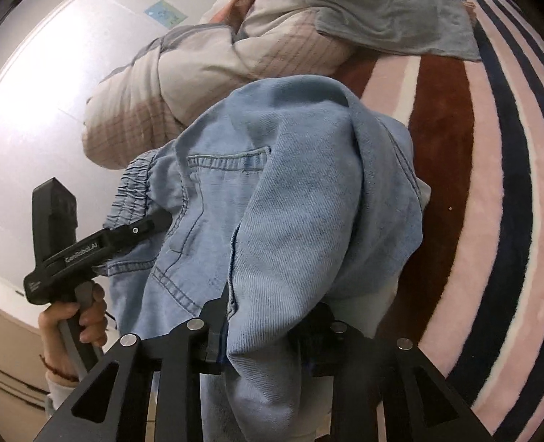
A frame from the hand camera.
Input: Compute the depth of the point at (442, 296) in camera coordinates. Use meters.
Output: Maybe 0.114 meters.
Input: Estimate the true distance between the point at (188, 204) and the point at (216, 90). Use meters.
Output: ~0.197 meters
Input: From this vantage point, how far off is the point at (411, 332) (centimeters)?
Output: 11.7 centimeters or so.
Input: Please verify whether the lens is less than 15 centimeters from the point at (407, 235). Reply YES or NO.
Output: YES.
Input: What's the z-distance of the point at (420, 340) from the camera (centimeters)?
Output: 11.0 centimeters, roughly.
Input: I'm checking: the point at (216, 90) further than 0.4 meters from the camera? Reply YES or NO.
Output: NO.
